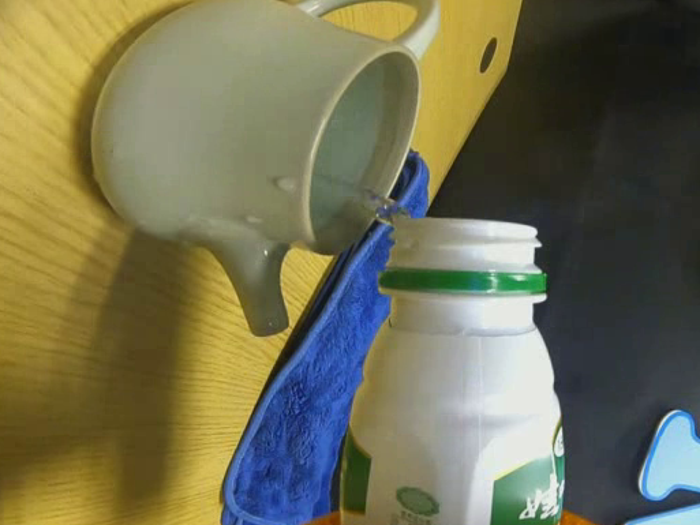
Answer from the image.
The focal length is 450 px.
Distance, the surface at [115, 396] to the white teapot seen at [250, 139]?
The straight-line distance between the surface at [115, 396] and the white teapot seen at [250, 139] is 13 centimetres.
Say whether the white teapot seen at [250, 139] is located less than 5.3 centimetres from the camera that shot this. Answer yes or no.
No
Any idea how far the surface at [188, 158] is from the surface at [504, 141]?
The 3D distance between the surface at [188, 158] and the surface at [504, 141] comes to 54 centimetres.
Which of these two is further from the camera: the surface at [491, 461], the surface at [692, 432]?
Of the surface at [491, 461] and the surface at [692, 432], the more distant from the viewpoint is the surface at [692, 432].
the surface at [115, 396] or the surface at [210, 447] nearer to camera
Looking at the surface at [115, 396] and the surface at [210, 447], the camera sits closer to the surface at [115, 396].
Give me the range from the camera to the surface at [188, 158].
The surface at [188, 158] lies at roughly 9 centimetres from the camera.
